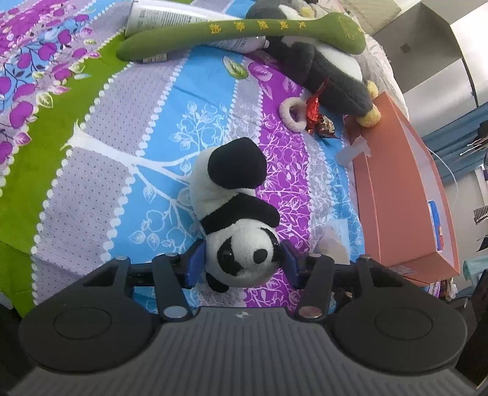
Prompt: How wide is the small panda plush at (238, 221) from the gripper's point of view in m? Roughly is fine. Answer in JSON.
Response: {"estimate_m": 0.05}

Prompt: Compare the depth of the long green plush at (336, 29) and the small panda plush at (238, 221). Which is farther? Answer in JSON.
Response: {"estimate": "long green plush"}

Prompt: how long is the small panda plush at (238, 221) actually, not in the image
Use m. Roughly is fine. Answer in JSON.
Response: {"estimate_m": 0.09}

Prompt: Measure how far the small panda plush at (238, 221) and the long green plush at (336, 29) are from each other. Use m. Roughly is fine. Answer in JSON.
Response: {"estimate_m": 0.39}

